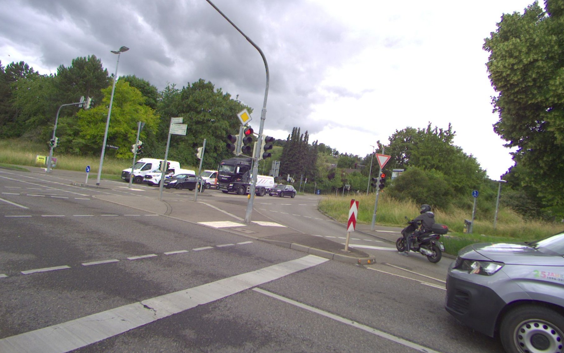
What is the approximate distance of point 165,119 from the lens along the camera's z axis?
58727mm

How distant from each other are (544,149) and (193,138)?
49375 mm

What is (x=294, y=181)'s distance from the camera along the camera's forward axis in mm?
71014

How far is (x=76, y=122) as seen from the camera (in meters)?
43.7

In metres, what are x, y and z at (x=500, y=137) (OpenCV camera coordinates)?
(8.66, -1.48, 12.33)

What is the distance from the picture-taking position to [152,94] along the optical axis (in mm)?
62503

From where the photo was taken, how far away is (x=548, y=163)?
10285 mm

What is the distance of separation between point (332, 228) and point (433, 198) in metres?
14.1

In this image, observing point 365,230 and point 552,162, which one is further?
point 365,230

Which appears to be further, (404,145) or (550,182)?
(404,145)

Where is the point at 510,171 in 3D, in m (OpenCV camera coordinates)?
(32.74, -0.71, 44.51)

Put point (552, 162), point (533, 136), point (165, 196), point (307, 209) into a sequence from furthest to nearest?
point (307, 209) > point (165, 196) > point (533, 136) > point (552, 162)

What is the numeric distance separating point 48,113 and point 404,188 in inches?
1964

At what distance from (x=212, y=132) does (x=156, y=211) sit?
150ft

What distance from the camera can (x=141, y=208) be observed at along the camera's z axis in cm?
1118

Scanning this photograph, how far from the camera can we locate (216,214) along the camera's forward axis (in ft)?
40.0

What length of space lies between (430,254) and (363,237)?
393cm

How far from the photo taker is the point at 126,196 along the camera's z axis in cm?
1487

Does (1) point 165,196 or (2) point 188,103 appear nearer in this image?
(1) point 165,196

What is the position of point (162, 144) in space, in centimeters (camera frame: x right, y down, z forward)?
(-2035, -522, 5260)

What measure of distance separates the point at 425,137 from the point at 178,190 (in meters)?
27.3

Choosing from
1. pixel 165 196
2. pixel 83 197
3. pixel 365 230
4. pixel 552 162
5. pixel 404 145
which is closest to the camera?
pixel 552 162

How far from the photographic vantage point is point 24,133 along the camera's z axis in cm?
5213
